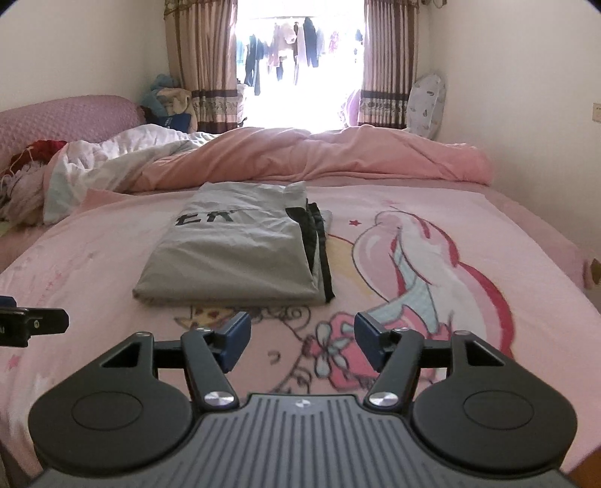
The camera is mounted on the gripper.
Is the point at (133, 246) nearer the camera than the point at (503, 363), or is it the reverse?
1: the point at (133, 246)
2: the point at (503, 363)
2
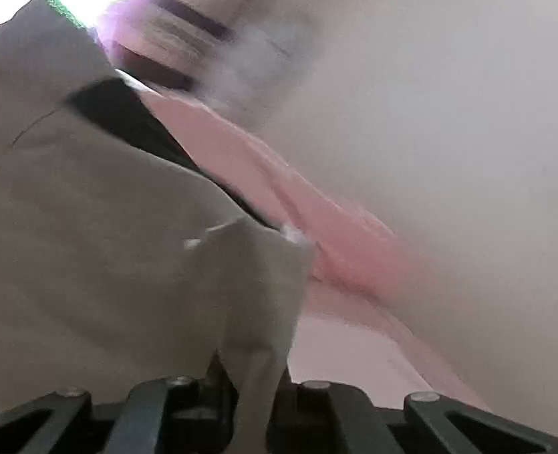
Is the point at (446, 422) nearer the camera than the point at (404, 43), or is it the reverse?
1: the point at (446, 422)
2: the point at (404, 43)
1
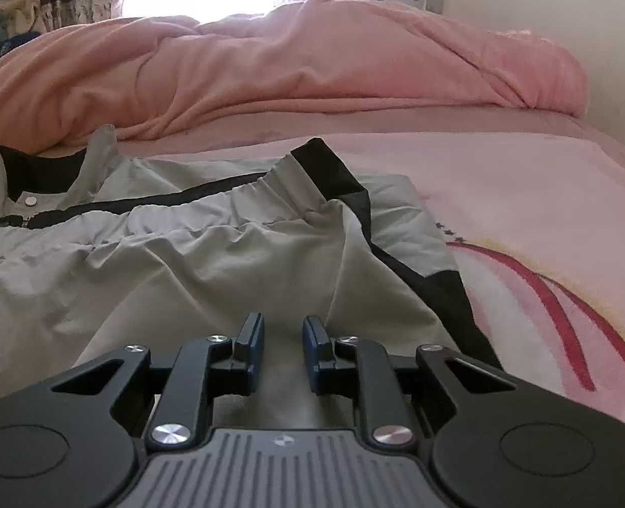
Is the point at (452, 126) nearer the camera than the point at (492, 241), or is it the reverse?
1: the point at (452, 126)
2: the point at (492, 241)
2
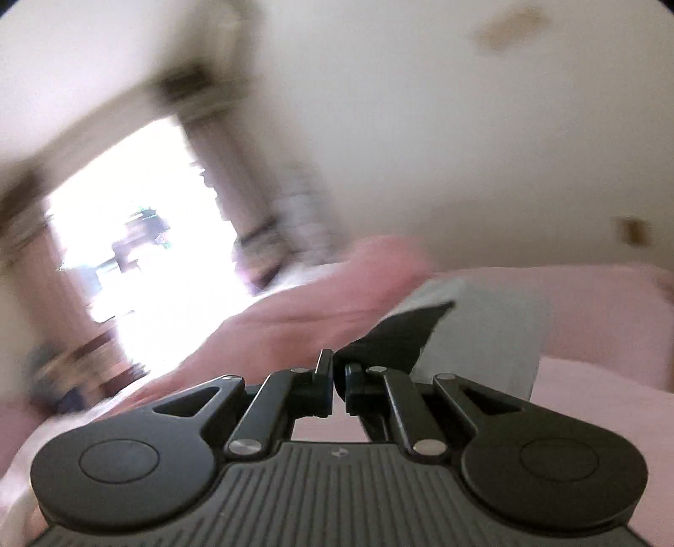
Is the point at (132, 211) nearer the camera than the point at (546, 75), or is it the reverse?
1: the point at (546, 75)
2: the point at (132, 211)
1
